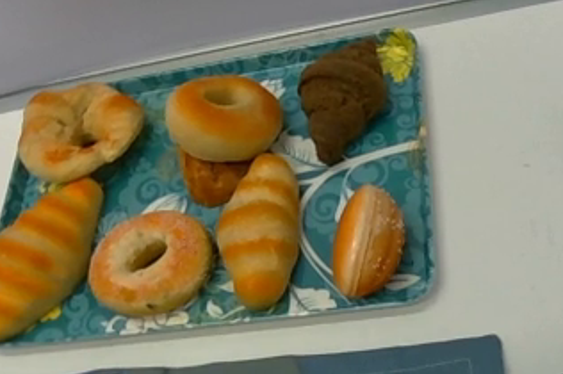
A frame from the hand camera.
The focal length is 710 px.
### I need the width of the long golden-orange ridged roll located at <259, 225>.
~60 mm.

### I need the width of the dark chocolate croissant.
~66 mm.

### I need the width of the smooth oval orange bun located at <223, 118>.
~91 mm.

